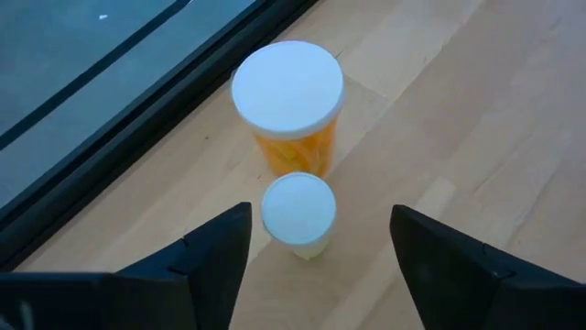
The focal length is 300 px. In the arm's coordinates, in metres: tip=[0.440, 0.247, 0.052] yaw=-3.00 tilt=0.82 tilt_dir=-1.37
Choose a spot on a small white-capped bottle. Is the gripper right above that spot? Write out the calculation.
Small white-capped bottle: at (299, 213)
Going straight down, the gripper lands at: (323, 219)
Offset right in the image ≈ -0.008 m
Offset up in the image ≈ -0.001 m
Image right, in the arm's axes = (cos(yaw), sin(yaw)) = (cos(-3.00), sin(-3.00)) = (-0.990, -0.141)
Image up, in the arm's axes = (-sin(yaw), cos(yaw)) = (0.141, -0.990)
Move = offset right × image right + offset up × image up = -0.008 × (-0.990, -0.141) + (-0.001) × (0.141, -0.990) = (0.008, 0.002) m
Target = tip + move = (0.440, 0.247) + (0.008, 0.002) = (0.448, 0.249) m
Distance to move = √(0.008² + 0.002²) = 0.008 m
Lined up (within 0.02 m)? 0.008 < 0.02, so yes
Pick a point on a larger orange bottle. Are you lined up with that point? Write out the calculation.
Larger orange bottle: at (288, 101)
Going straight down, the gripper lands at: (323, 219)
Offset right in the image ≈ -0.012 m
Offset up in the image ≈ 0.043 m
Image right, in the arm's axes = (cos(yaw), sin(yaw)) = (cos(-3.00), sin(-3.00)) = (-0.990, -0.141)
Image up, in the arm's axes = (-sin(yaw), cos(yaw)) = (0.141, -0.990)
Move = offset right × image right + offset up × image up = -0.012 × (-0.990, -0.141) + 0.043 × (0.141, -0.990) = (0.018, -0.041) m
Target = tip + move = (0.440, 0.247) + (0.018, -0.041) = (0.458, 0.206) m
Distance to move = √(0.018² + (-0.041)²) = 0.045 m
Lined up (within 0.02 m)? 0.045 ≥ 0.02, so no
